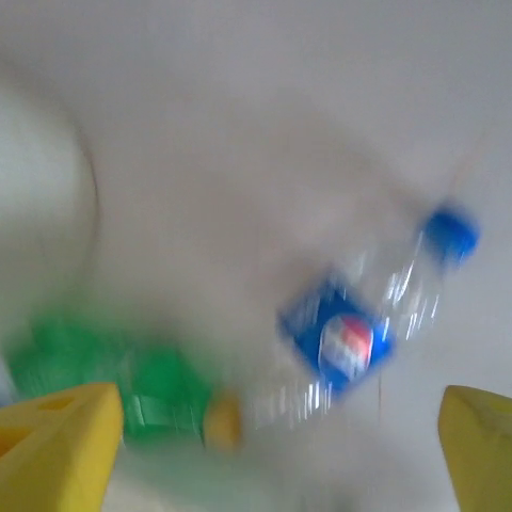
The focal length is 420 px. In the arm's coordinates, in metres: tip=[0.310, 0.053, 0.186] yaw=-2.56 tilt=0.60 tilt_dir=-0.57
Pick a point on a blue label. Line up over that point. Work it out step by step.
Blue label: pixel (339, 338)
Where the gripper would land: (342, 342)
Gap right in the image ≈ -0.001 m
Gap up in the image ≈ 0.002 m
Image right, in the arm's axes = (cos(yaw), sin(yaw)) = (cos(-2.56), sin(-2.56)) = (-0.836, -0.549)
Image up, in the arm's axes = (-sin(yaw), cos(yaw)) = (0.549, -0.836)
Move = gap right × image right + gap up × image up = -0.001 × (-0.836, -0.549) + 0.002 × (0.549, -0.836) = (0.002, -0.001) m
New position = tip + move = (0.310, 0.053) + (0.002, -0.001) = (0.312, 0.052) m
Distance to move = √(0.002² + (-0.001)²) = 0.002 m
Lined up before the move (within 0.02 m)? 0.002 < 0.02, so yes
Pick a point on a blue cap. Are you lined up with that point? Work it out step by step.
Blue cap: pixel (451, 234)
Where the gripper would land: (342, 342)
Gap right in the image ≈ 0.056 m
Gap up in the image ≈ 0.059 m
Image right, in the arm's axes = (cos(yaw), sin(yaw)) = (cos(-2.56), sin(-2.56)) = (-0.836, -0.549)
Image up, in the arm's axes = (-sin(yaw), cos(yaw)) = (0.549, -0.836)
Move = gap right × image right + gap up × image up = 0.056 × (-0.836, -0.549) + 0.059 × (0.549, -0.836) = (-0.014, -0.080) m
New position = tip + move = (0.310, 0.053) + (-0.014, -0.080) = (0.296, -0.027) m
Distance to move = √((-0.014)² + (-0.080)²) = 0.081 m
Lined up (within 0.02 m)? 0.081 ≥ 0.02, so no
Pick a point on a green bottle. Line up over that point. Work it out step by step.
Green bottle: pixel (169, 402)
Where the gripper would land: (342, 342)
Gap right in the image ≈ -0.103 m
Gap up in the image ≈ -0.041 m
Image right, in the arm's axes = (cos(yaw), sin(yaw)) = (cos(-2.56), sin(-2.56)) = (-0.836, -0.549)
Image up, in the arm's axes = (-sin(yaw), cos(yaw)) = (0.549, -0.836)
Move = gap right × image right + gap up × image up = -0.103 × (-0.836, -0.549) + (-0.041) × (0.549, -0.836) = (0.064, 0.091) m
New position = tip + move = (0.310, 0.053) + (0.064, 0.091) = (0.374, 0.144) m
Distance to move = √(0.064² + 0.091²) = 0.111 m
Lined up before the move (within 0.02 m)? 0.111 ≥ 0.02, so no
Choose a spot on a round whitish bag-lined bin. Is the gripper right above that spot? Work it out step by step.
Round whitish bag-lined bin: pixel (15, 186)
Where the gripper would land: (342, 342)
Gap right in the image ≈ -0.189 m
Gap up in the image ≈ 0.085 m
Image right, in the arm's axes = (cos(yaw), sin(yaw)) = (cos(-2.56), sin(-2.56)) = (-0.836, -0.549)
Image up, in the arm's axes = (-sin(yaw), cos(yaw)) = (0.549, -0.836)
Move = gap right × image right + gap up × image up = -0.189 × (-0.836, -0.549) + 0.085 × (0.549, -0.836) = (0.205, 0.033) m
New position = tip + move = (0.310, 0.053) + (0.205, 0.033) = (0.515, 0.086) m
Distance to move = √(0.205² + 0.033²) = 0.208 m
Lined up (within 0.02 m)? 0.208 ≥ 0.02, so no
